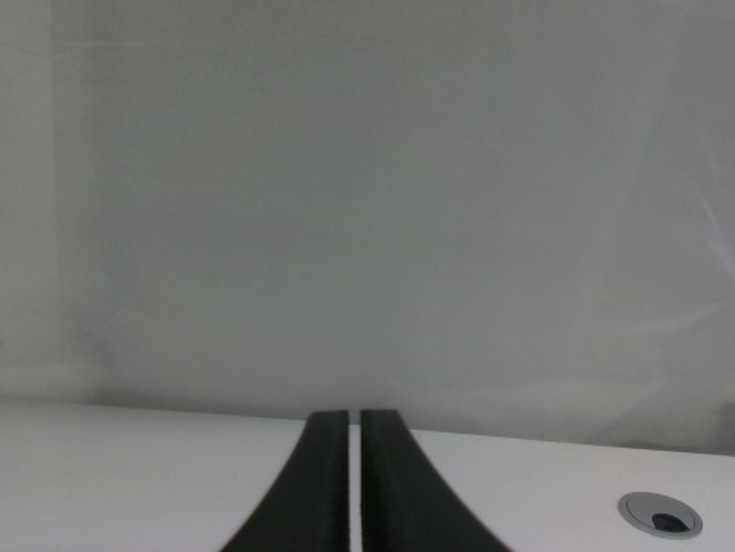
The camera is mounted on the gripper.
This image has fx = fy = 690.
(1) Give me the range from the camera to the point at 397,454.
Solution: Around 98 mm.
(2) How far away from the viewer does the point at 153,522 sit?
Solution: 460 mm from the camera.
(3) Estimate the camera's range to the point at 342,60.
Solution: Its depth is about 538 mm.
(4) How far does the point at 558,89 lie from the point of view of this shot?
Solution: I'd estimate 548 mm.
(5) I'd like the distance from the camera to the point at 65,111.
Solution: Depth: 544 mm.
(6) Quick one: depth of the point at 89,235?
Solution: Looks like 576 mm.
